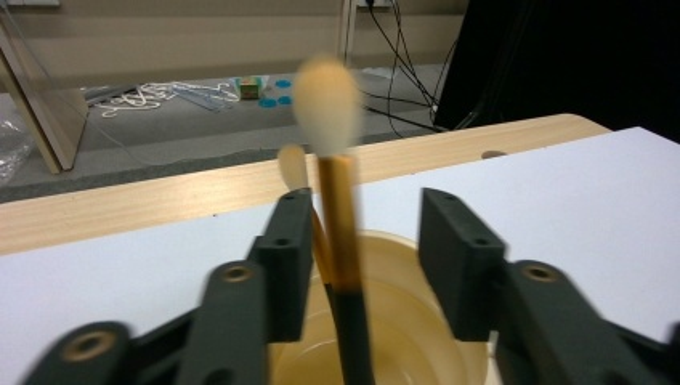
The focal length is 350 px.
depth from camera for the brush @ x=340, y=217
Use m.
0.10
The brush @ x=340, y=217 and the point at x=430, y=127: distance, in m?
1.83
Ranking the point at x=526, y=228 and the point at x=430, y=127 by distance from the camera, which comes out farther?
point at x=430, y=127
